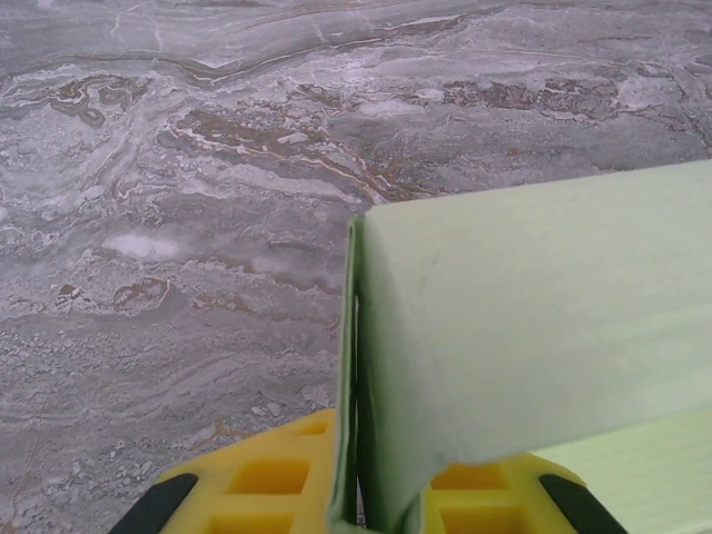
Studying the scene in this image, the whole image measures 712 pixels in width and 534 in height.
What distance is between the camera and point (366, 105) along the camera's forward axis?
260mm

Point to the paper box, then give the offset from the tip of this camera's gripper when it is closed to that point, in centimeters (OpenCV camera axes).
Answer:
(534, 334), offset (1.6, -2.9, -5.1)

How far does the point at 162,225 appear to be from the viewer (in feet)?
0.657

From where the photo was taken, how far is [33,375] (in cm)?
15.8

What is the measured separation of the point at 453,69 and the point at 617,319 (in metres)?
0.283

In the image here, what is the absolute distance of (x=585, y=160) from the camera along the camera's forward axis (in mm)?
245

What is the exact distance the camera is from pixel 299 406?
158 mm

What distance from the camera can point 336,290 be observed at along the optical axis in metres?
0.187

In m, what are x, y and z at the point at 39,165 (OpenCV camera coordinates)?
(-0.162, -0.051, 0.217)

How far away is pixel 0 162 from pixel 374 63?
218 mm

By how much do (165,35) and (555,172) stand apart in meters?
0.266

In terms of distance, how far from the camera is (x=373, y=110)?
0.847 ft

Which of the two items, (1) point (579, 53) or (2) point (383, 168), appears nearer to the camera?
(2) point (383, 168)

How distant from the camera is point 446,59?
0.295 metres

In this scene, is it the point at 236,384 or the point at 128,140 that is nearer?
the point at 236,384

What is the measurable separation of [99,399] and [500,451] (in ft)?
0.531

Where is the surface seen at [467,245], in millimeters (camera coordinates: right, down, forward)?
(13, -3, 53)

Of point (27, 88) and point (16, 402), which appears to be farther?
point (27, 88)
